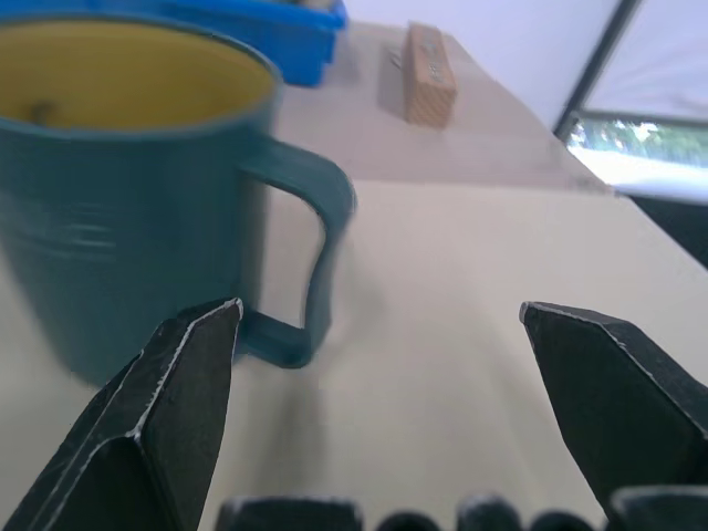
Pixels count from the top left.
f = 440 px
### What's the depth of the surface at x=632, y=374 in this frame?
6.7cm

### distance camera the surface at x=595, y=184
36.2cm

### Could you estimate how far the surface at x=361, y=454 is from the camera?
13.7cm

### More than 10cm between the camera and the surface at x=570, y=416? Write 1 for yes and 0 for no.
0

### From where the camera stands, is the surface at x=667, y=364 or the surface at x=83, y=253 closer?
The surface at x=667, y=364

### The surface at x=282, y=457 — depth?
13.3cm

